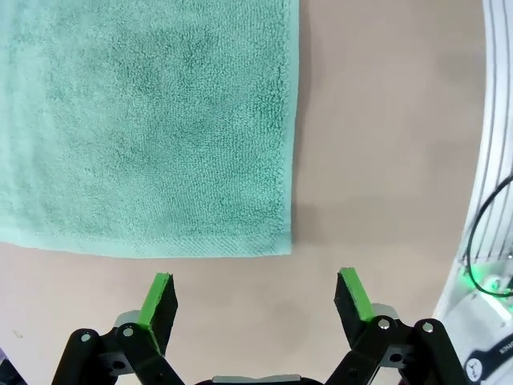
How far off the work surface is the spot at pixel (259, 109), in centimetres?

0.0 cm

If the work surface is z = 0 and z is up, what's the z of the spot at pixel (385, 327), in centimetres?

10.1 cm

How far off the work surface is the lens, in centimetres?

17.3 cm

